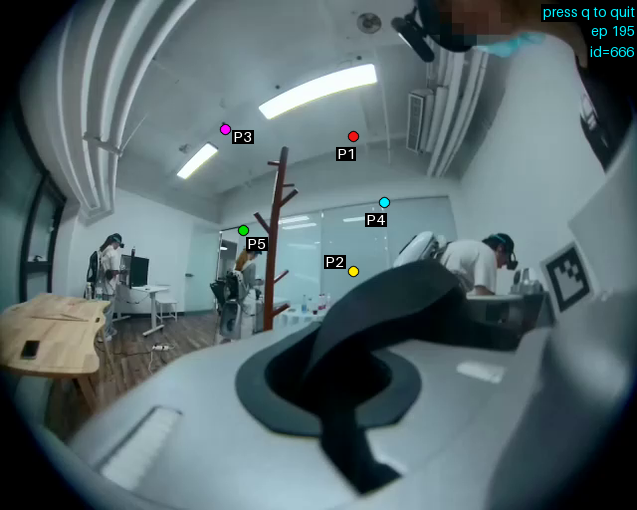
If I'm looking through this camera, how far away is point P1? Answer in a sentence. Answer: It's about 224 centimetres away.
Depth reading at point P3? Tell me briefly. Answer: About 190 centimetres.
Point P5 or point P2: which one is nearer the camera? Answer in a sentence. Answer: Point P2 is closer to the camera.
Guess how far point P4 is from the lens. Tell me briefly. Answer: 243 centimetres from the camera.
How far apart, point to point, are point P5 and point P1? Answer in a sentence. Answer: They're about 325 centimetres apart.
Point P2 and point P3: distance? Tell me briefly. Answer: ~330 centimetres
